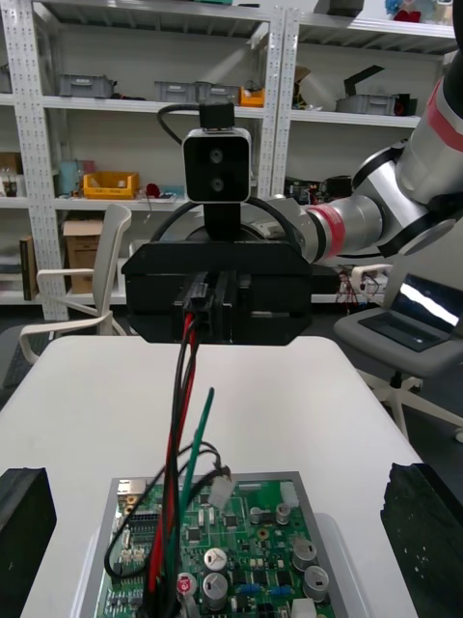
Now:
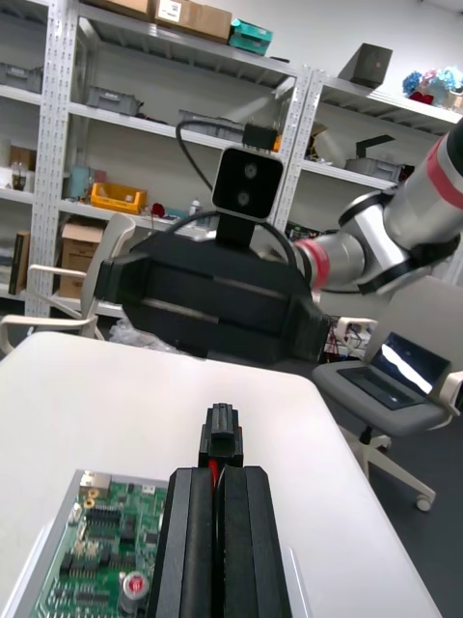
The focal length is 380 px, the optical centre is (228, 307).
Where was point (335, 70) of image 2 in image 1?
[309, 6]
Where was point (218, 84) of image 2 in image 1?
[189, 45]
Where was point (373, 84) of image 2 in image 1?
[353, 12]
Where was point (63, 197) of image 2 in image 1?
[56, 195]
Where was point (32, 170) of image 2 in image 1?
[20, 173]
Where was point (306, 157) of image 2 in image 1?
[293, 107]
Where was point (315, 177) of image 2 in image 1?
[307, 125]
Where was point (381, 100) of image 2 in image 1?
[364, 29]
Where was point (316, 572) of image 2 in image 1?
[361, 531]
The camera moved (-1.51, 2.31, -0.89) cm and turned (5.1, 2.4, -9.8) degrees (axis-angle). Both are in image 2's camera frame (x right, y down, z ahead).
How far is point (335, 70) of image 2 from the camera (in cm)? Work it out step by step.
Same point in image 1: (309, 6)
Lens distortion: too large to triangulate
Depth ≈ 255.8 cm
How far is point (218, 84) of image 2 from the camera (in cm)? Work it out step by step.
Same point in image 1: (189, 45)
Lens distortion: small
Corrected for the turn = (189, 45) rotated by (-5.1, -2.4, 9.8) degrees = (216, 88)
Shift in y = 88 - 84 = 4 px, too small to triangulate
Depth ≈ 268.7 cm
